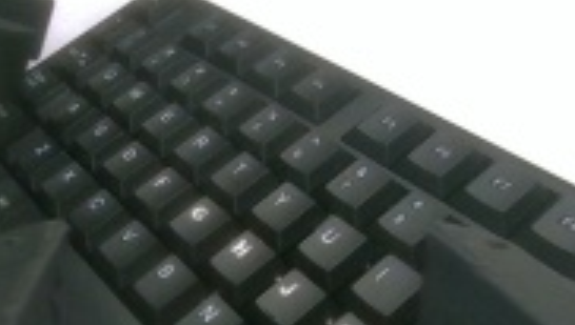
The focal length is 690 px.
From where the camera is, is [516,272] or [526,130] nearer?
[516,272]

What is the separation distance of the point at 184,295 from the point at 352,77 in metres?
0.093

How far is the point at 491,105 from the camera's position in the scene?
0.785 ft

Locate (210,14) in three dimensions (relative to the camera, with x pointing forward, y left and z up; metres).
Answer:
(0.267, 0.031, 0.056)

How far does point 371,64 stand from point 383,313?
0.406ft

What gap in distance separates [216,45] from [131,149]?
0.058 m

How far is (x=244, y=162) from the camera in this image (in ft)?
0.667

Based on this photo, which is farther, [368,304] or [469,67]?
[469,67]

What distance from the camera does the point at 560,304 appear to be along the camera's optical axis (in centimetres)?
8.0

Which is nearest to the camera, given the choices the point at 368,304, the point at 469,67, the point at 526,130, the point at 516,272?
the point at 516,272

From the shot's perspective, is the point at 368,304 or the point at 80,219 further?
the point at 80,219

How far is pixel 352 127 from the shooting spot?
212 mm

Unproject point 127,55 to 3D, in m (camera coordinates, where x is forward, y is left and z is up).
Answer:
(0.254, 0.060, 0.040)

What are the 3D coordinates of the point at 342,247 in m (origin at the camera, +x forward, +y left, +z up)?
(0.177, -0.013, -0.022)

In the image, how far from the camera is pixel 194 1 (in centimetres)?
27.6

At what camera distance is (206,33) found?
0.834 feet

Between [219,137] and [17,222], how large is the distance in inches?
2.70

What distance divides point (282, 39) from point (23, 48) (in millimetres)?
92

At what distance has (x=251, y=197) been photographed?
19.6cm

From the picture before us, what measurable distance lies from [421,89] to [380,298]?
0.104 m

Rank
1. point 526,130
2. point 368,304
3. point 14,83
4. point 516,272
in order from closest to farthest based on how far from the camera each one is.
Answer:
point 516,272
point 368,304
point 14,83
point 526,130

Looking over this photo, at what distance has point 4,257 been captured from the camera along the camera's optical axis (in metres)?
0.084

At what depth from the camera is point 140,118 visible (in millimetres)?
229
